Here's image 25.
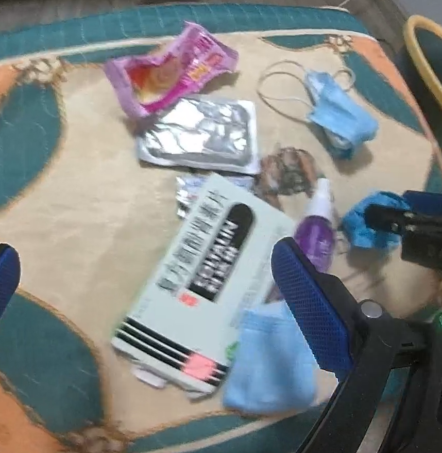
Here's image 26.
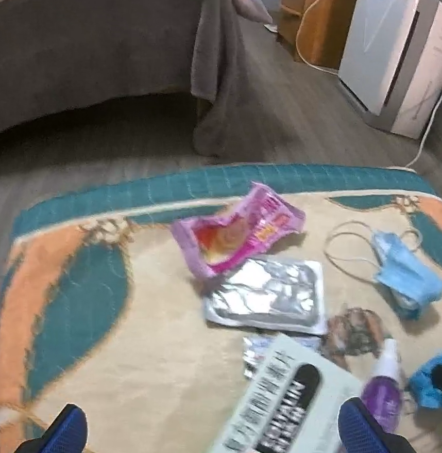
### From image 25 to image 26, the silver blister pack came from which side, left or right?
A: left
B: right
A: left

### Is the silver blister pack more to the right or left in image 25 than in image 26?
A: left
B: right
A: left

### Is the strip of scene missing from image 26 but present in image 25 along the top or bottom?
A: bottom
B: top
A: bottom

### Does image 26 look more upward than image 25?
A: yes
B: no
A: yes

